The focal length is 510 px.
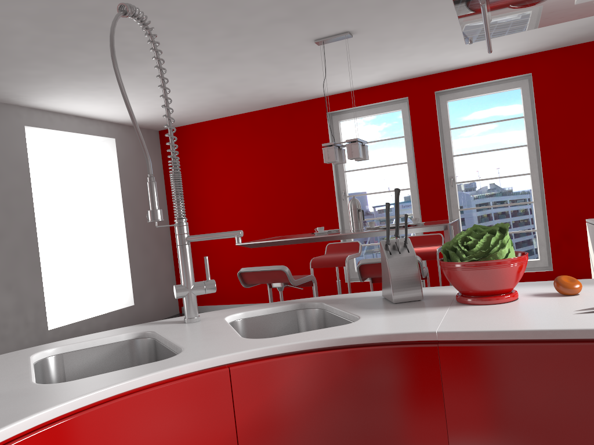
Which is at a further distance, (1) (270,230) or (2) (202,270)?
(2) (202,270)

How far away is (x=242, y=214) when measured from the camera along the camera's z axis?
682 centimetres

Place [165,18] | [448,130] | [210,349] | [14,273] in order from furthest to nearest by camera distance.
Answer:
[448,130], [14,273], [165,18], [210,349]

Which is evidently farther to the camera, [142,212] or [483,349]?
[142,212]

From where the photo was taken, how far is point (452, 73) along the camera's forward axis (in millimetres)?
5722

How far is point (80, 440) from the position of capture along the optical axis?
916 millimetres

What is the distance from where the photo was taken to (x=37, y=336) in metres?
5.13

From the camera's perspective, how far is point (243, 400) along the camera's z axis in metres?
1.12

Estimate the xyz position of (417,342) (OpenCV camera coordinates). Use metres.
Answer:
(0.27, 0.26, 1.13)

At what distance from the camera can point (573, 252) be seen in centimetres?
535

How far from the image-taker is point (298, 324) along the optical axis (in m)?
1.67

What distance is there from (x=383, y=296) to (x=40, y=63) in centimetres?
368

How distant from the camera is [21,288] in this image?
5020 millimetres

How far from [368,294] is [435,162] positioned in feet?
14.6

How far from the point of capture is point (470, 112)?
19.0ft

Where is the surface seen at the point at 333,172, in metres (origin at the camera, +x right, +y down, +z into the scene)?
(0.45, -0.62, 6.34)

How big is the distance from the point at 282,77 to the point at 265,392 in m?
4.53

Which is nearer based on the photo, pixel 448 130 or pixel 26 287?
pixel 26 287

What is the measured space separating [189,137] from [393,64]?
3116 mm

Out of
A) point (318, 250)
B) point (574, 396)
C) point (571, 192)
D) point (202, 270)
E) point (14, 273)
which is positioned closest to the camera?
point (574, 396)

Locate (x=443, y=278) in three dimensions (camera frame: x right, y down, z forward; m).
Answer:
(1.67, 0.64, 5.87)

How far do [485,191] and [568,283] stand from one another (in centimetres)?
470

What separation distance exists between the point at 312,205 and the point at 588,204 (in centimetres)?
303
